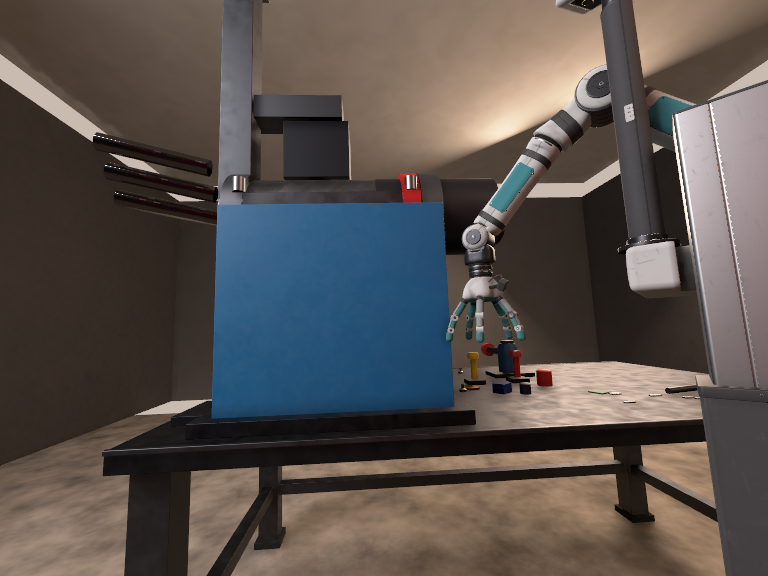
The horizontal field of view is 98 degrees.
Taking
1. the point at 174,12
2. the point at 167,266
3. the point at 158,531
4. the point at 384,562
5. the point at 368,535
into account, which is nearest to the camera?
the point at 158,531

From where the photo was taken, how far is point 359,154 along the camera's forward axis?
467.0 cm

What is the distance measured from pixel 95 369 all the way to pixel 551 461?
462.7cm

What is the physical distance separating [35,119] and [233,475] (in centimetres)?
369.3

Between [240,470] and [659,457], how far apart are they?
10.139ft

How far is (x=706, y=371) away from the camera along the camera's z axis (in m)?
3.80

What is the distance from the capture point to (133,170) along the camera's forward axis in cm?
88.9

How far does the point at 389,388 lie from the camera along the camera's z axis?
83.6 centimetres

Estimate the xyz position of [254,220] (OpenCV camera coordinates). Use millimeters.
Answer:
(-340, -177, 868)

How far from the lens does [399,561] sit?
1.45 metres

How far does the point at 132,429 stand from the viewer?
3627mm

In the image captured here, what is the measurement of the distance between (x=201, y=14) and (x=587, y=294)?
20.366 ft

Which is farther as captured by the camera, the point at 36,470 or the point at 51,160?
the point at 51,160

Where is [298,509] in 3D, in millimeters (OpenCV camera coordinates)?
(-489, 1266, 1892)

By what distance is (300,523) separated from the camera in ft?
5.76

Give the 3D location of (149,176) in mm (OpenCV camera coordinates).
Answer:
(-633, -301, 894)

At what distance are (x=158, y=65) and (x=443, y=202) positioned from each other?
3.52 meters

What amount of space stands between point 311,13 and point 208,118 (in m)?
1.89

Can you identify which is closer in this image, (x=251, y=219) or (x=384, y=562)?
(x=251, y=219)

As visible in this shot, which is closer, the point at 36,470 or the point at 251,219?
the point at 251,219

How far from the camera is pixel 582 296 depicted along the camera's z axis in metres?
5.66

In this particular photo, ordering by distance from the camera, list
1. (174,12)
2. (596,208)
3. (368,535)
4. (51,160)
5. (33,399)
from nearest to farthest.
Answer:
(368,535)
(174,12)
(33,399)
(51,160)
(596,208)

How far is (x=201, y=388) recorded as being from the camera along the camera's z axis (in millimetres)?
5139
